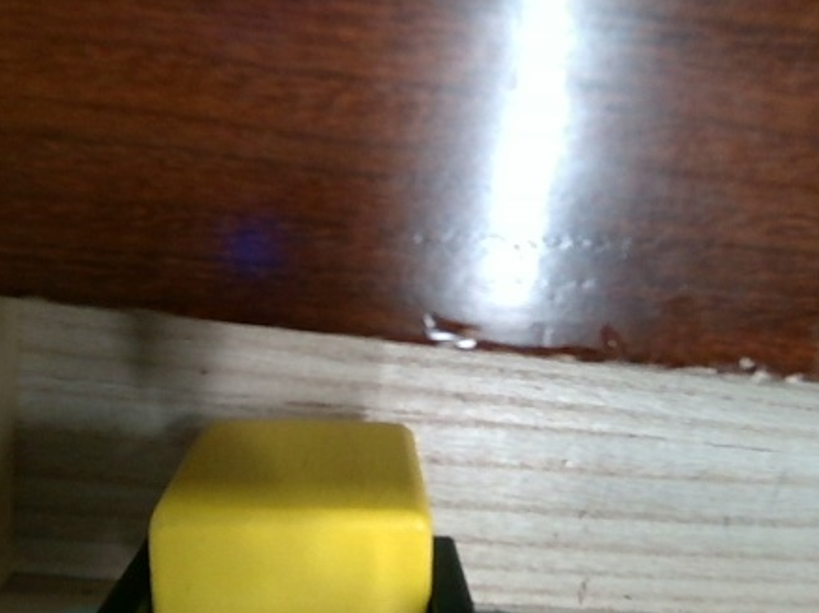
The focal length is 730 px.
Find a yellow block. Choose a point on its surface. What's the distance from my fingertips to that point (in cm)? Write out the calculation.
Where the fingertips would meet: pixel (304, 576), depth ≈ 16.4 cm
Yellow block: pixel (292, 526), depth ≈ 12.5 cm
Ahead = object depth − fingertip depth = 12.5 − 16.4 = -3.9 cm
Right of the fingertips ≈ 0.0 cm
Down from the fingertips ≈ -2.3 cm
Total distance = √(ahead² + right² + down²) = √((-3.9)² + 0.0² + (-2.3)²) = 4.5 cm
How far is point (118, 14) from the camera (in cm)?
9.4
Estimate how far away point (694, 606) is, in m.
0.217
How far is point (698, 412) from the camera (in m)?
0.205
